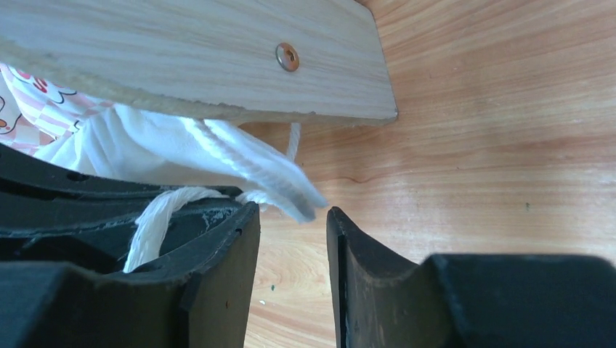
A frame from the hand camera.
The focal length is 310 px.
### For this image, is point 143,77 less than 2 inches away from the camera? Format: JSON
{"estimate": false}

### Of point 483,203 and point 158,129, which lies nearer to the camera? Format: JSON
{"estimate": "point 158,129"}

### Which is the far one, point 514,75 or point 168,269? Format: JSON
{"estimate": "point 514,75"}

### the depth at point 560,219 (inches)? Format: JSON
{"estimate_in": 6.0}

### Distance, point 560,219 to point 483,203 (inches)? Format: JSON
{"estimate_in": 1.3}

